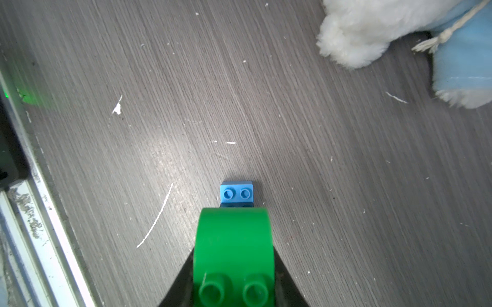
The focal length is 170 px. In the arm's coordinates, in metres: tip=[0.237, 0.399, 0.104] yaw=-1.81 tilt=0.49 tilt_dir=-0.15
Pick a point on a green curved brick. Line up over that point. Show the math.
Green curved brick: pixel (234, 239)
Where the gripper would land: (238, 252)
Gap right in the image ~ -0.001 m
Gap up in the image ~ 0.017 m
Image right, in the arm's axes = (cos(yaw), sin(yaw)) = (cos(-1.81), sin(-1.81)) = (-0.237, -0.972)
Image up, in the arm's axes = (-sin(yaw), cos(yaw)) = (0.972, -0.237)
Move = gap right * image right + gap up * image up = -0.001 * (-0.237, -0.972) + 0.017 * (0.972, -0.237) = (0.017, -0.003) m
New position = tip + move = (0.237, 0.399) + (0.017, -0.003) = (0.254, 0.396) m
Length of the move = sqrt(0.017**2 + (-0.003)**2) = 0.017 m
Lined up already (within 0.02 m)? 0.017 < 0.02, so yes
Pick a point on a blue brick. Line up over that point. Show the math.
Blue brick: pixel (237, 193)
Where the gripper would land: (238, 252)
Gap right in the image ~ -0.004 m
Gap up in the image ~ 0.017 m
Image right, in the arm's axes = (cos(yaw), sin(yaw)) = (cos(-1.81), sin(-1.81)) = (-0.237, -0.972)
Image up, in the arm's axes = (-sin(yaw), cos(yaw)) = (0.972, -0.237)
Move = gap right * image right + gap up * image up = -0.004 * (-0.237, -0.972) + 0.017 * (0.972, -0.237) = (0.017, 0.000) m
New position = tip + move = (0.237, 0.399) + (0.017, 0.000) = (0.254, 0.399) m
Length of the move = sqrt(0.017**2 + 0.000**2) = 0.017 m
Lined up already (within 0.02 m)? 0.017 < 0.02, so yes
